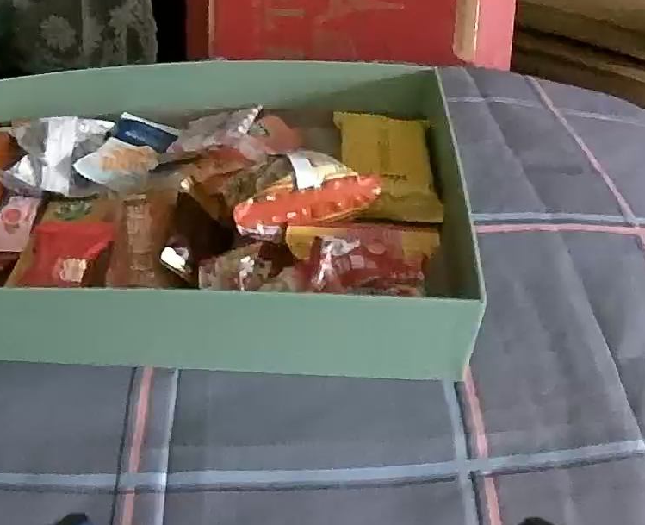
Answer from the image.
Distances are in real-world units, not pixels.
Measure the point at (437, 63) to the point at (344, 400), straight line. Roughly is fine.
44 cm

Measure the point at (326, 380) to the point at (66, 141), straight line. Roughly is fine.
25 cm

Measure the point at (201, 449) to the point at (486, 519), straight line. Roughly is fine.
14 cm

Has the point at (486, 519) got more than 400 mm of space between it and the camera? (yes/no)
no

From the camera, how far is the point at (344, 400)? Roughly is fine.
31 cm

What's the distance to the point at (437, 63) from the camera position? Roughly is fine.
64 cm

